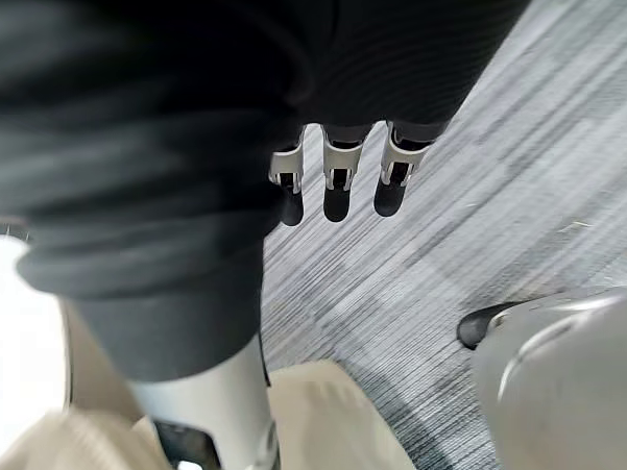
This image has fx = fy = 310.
- Quick one: how much further out is the spot at pixel (624, 63) than the spot at pixel (388, 161)? Use a full sentence.
- The front-to-back separation from the spot at pixel (388, 161) back to the spot at pixel (624, 63) is 34.4 cm.
- What depth would a depth sensor at the camera report for the spot at pixel (150, 434)? Use a full sentence.
- The camera sees the spot at pixel (150, 434) at a depth of 22.5 cm.
- Compute the depth of the spot at pixel (493, 235) in camera coordinates. Use a full sentence.
- The camera is separated from the spot at pixel (493, 235) by 52.5 cm.
- The spot at pixel (501, 51) is how far from the camera? Use a full sentence.
- The camera is separated from the spot at pixel (501, 51) by 57.4 cm.
- What distance separates the spot at pixel (506, 171) from the camera? Use a full sentence.
- From the viewpoint of this photo, the spot at pixel (506, 171) is 53.6 cm away.
- From where this photo was taken, how far away is the spot at pixel (90, 5)? Use a full sentence.
- The picture puts the spot at pixel (90, 5) at a depth of 3.2 cm.
